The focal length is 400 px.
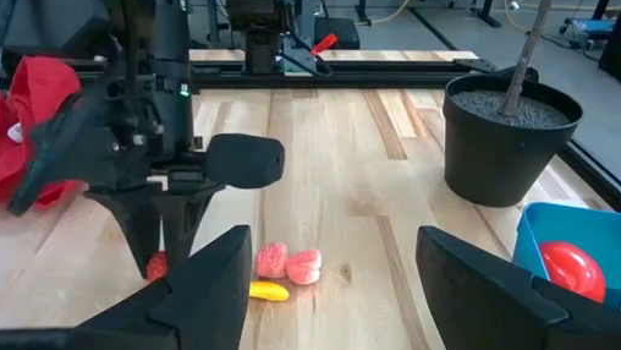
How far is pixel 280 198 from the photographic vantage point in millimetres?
396

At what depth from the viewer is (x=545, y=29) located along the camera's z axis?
359.7 centimetres

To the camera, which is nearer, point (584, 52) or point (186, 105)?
point (186, 105)

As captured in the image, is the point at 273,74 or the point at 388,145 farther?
the point at 273,74

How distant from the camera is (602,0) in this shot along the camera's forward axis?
3.544 m

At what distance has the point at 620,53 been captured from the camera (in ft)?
9.282

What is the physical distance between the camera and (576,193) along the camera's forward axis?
414mm

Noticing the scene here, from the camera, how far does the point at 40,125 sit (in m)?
0.222

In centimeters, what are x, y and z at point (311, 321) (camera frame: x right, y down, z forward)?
(0.0, 10.4, 28.3)

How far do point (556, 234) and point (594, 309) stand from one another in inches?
10.82

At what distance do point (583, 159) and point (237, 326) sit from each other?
0.477 meters

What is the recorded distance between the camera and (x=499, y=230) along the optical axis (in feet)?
1.199

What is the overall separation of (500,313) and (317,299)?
0.240 metres

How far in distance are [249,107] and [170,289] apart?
0.508 metres

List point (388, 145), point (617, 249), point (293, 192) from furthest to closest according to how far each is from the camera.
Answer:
1. point (388, 145)
2. point (293, 192)
3. point (617, 249)

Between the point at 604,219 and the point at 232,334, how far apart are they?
1.001 feet

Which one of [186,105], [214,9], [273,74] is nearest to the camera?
[186,105]

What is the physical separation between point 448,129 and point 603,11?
4.245m

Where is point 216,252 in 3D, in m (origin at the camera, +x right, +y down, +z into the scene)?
(-0.020, 0.017, 0.087)

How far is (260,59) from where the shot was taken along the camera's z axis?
0.600m

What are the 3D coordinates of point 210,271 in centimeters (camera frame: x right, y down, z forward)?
(-1.9, 1.9, 7.7)

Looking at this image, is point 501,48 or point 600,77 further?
point 501,48

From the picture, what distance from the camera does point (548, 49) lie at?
3.432 metres
